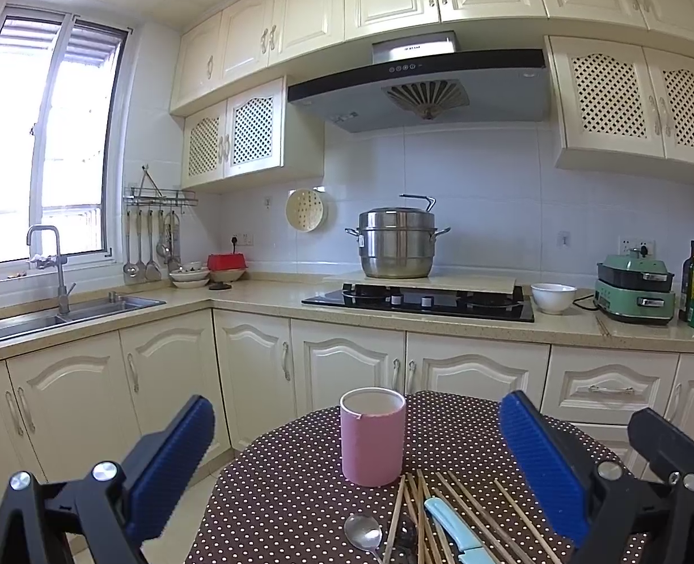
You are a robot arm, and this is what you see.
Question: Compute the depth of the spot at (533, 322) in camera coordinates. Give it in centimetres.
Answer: Approximately 86.4 cm.

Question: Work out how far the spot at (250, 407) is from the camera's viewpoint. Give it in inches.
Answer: Approximately 52.6 in.

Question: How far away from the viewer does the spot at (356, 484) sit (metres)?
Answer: Approximately 0.397 m.

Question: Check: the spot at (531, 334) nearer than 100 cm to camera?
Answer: Yes.

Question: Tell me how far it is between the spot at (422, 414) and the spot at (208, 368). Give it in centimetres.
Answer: Approximately 104.1 cm.

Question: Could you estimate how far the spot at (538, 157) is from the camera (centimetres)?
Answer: Approximately 120.4 cm.

